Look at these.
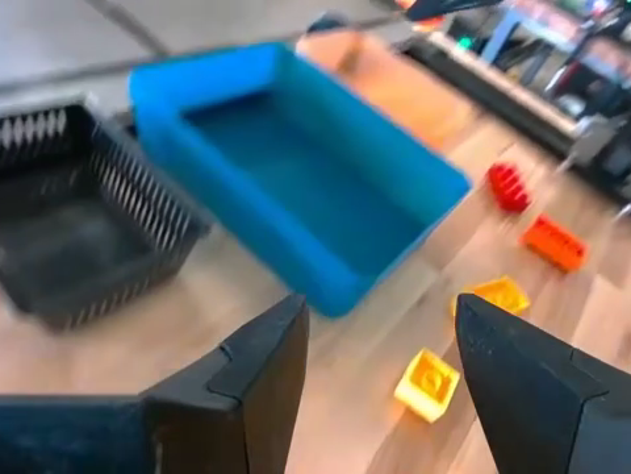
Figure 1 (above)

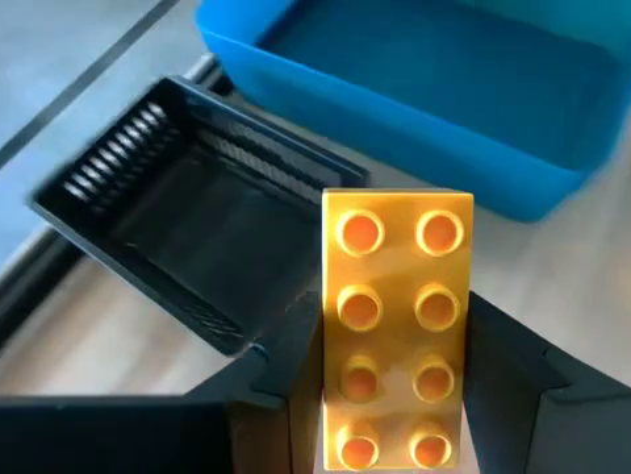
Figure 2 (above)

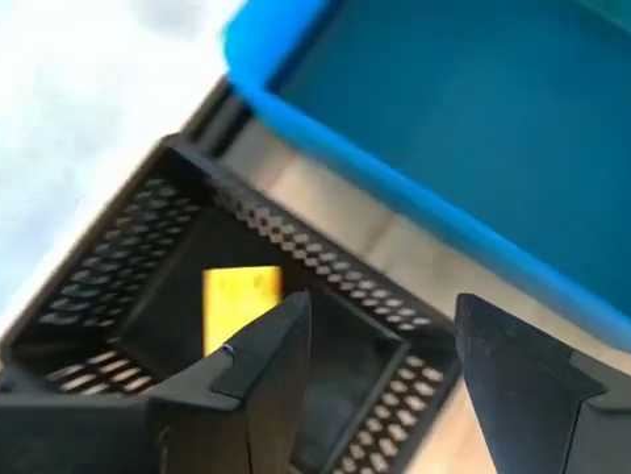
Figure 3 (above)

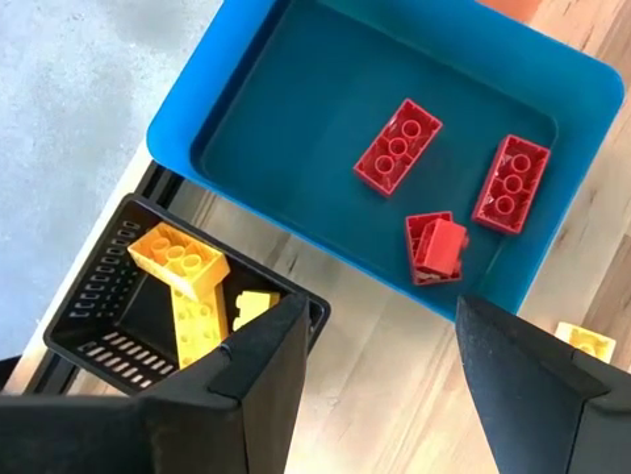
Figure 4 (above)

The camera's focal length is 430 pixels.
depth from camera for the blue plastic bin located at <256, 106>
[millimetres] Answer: 340
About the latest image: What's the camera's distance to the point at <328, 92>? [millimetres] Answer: 336
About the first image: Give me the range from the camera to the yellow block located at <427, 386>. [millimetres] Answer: 283
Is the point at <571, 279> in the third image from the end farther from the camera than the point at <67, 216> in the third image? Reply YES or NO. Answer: NO
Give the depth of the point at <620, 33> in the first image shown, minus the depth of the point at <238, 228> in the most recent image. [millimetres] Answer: 1090
